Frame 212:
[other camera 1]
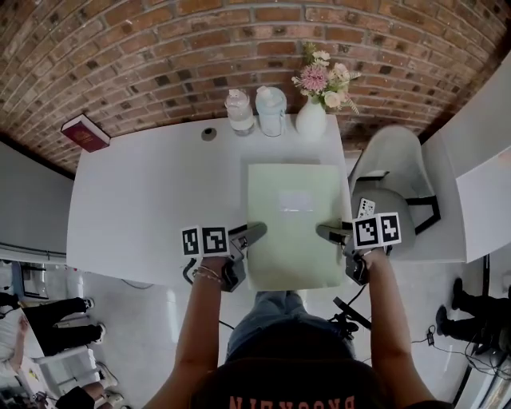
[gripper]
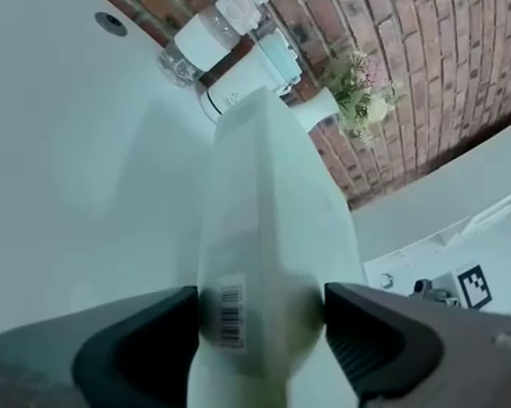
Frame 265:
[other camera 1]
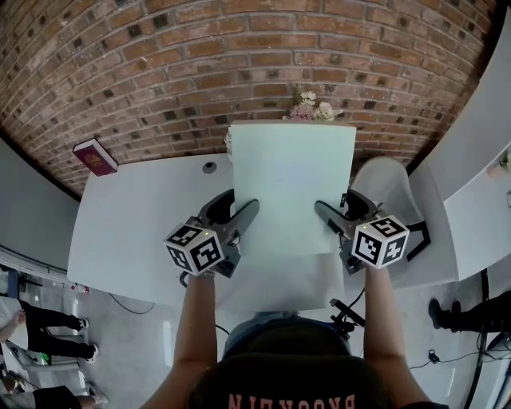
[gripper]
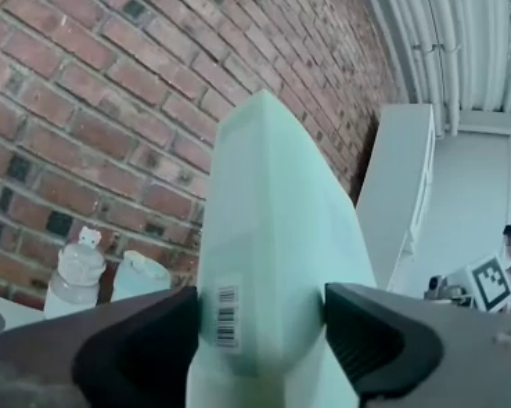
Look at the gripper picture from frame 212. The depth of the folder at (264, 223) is 9.0 centimeters.
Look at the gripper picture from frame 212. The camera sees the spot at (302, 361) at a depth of 7.3 centimeters.
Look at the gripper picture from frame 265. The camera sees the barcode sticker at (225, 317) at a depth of 8.5 centimeters.
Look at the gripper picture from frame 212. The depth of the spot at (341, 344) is 7.7 centimeters.
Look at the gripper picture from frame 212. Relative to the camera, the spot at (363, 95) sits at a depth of 30.3 centimeters.
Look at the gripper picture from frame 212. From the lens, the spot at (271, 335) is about 7.0 centimeters away.
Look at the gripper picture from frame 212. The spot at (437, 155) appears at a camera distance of 72.9 centimeters.
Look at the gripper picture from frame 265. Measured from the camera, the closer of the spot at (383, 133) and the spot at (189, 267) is the spot at (189, 267).
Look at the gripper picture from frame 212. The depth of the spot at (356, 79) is 29.0 centimeters.
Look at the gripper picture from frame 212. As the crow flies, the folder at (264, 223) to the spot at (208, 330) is 5.3 centimeters.
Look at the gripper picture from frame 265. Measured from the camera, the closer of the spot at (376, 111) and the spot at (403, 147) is the spot at (403, 147).
